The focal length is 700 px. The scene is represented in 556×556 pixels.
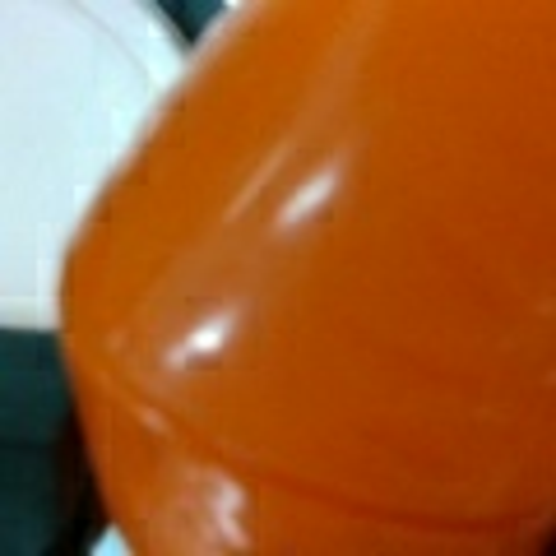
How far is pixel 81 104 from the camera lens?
0.653 ft

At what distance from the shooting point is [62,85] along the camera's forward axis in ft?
0.650

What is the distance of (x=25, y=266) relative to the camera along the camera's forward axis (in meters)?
0.223

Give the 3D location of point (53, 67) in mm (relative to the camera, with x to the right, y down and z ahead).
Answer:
(-69, -65, 198)

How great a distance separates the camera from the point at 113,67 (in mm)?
193

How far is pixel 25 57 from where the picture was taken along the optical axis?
20.0 cm

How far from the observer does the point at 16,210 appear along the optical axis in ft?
0.717

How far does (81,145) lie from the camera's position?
20.3cm

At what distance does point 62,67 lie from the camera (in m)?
0.197

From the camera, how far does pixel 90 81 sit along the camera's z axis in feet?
0.642
